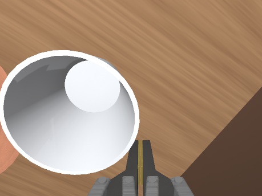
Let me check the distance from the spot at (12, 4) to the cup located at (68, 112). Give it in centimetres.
10.5 cm.

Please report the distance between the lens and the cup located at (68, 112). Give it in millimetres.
181 mm.

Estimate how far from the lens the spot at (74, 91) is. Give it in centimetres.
18.9 cm.

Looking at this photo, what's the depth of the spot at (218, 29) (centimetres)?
17.3 cm.

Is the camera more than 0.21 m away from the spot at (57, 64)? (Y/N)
N.

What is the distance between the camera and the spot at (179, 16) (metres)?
0.169 m.

